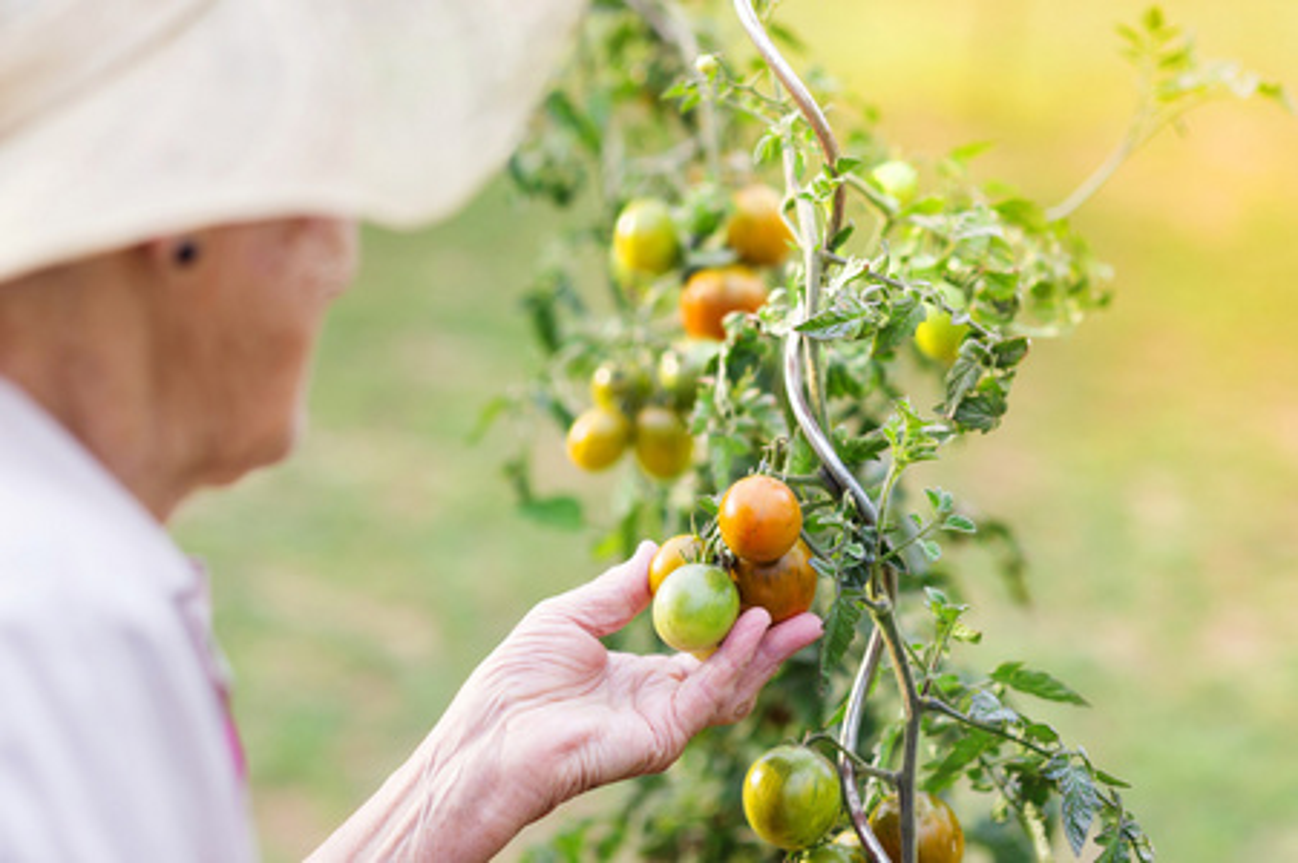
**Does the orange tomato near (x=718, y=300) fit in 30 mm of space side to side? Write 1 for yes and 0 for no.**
0

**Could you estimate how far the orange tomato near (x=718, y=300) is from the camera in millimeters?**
approximately 1171 mm

